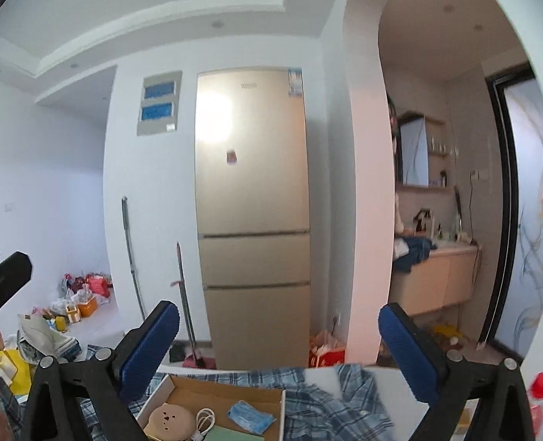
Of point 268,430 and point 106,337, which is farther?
point 106,337

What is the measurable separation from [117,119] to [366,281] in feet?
6.880

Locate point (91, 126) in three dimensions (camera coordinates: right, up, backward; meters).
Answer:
(-2.614, 1.409, -2.549)

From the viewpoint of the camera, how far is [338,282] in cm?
145.7

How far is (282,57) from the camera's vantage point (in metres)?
1.526

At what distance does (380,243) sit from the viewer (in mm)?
1192

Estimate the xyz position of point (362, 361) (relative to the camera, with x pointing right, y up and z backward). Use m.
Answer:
(0.588, -0.905, -1.269)

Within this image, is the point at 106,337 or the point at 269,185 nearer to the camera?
the point at 269,185

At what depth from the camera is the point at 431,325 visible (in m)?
1.649

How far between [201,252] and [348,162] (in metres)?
0.904

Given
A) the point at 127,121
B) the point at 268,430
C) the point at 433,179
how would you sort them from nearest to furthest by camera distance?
the point at 268,430 < the point at 127,121 < the point at 433,179

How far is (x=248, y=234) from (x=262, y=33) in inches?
63.60

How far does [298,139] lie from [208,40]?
132.0 centimetres

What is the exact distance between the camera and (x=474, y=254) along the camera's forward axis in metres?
1.204

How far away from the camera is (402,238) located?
1247mm

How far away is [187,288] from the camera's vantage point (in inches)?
63.30

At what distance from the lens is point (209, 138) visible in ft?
3.413

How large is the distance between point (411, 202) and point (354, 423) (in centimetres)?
171.8

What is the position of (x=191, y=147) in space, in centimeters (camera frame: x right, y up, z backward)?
(-55.0, 51.0, -153.7)

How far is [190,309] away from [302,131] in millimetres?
1426

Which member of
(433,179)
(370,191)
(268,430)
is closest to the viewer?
(268,430)

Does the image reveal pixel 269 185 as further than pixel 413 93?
No

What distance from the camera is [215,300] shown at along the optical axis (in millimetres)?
1098
